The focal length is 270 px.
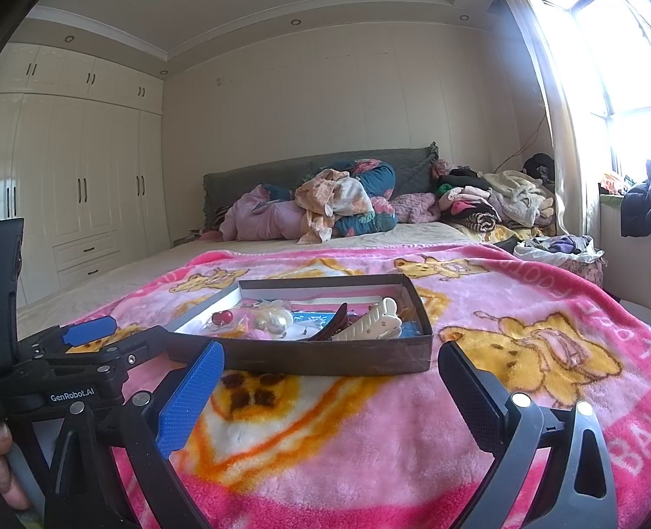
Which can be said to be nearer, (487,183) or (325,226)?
(325,226)

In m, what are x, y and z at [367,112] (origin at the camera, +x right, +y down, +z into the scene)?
(0.377, -1.407, 2.157)

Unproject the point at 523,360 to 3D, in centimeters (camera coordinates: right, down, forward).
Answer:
(18.7, 9.0, 18.8)

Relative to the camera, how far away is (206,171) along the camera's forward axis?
2533 mm

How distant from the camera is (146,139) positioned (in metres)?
2.306

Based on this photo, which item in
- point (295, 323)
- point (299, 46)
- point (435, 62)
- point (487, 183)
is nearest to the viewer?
point (295, 323)

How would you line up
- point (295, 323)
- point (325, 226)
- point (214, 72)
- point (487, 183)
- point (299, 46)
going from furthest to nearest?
1. point (214, 72)
2. point (299, 46)
3. point (487, 183)
4. point (325, 226)
5. point (295, 323)

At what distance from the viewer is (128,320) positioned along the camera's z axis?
41.2 cm

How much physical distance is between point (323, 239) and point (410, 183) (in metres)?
1.145

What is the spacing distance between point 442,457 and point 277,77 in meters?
2.969

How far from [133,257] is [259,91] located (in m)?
2.147

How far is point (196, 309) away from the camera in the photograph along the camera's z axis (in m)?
0.351

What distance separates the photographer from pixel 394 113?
2.113m

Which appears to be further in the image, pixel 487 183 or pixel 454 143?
pixel 454 143

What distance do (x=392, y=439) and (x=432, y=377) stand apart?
7.5 cm

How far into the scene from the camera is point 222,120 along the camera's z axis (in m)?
2.387

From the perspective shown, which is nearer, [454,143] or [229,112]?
[454,143]

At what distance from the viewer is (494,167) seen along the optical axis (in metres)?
2.023

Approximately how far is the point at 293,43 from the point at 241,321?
3.002 meters

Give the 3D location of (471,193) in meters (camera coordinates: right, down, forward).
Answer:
(0.943, -0.466, 1.501)

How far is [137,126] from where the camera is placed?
2126 millimetres

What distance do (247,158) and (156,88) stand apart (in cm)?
177.1

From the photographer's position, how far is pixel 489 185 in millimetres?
1589
